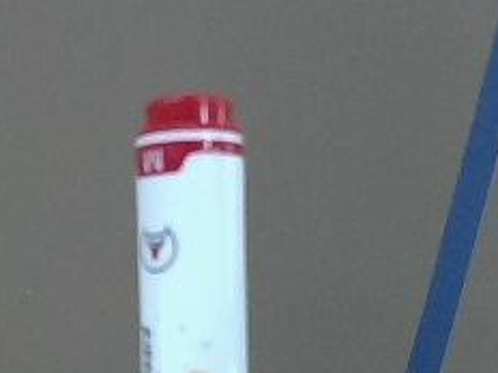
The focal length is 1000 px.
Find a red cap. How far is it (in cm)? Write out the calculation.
Pixel: (179, 110)
Endpoints: (146, 114), (232, 111)
Size in pixels = sqrt((232 - 146)**2 + (114 - 111)**2) = 86 px
Actual size ~ 1.1 cm
Distance = focal length * actual size / size in pixels = 1000 * 1.1 / 86 = 12.8 cm
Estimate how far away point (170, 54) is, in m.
0.309
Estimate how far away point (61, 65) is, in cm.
31.1
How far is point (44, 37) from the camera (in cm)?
31.1
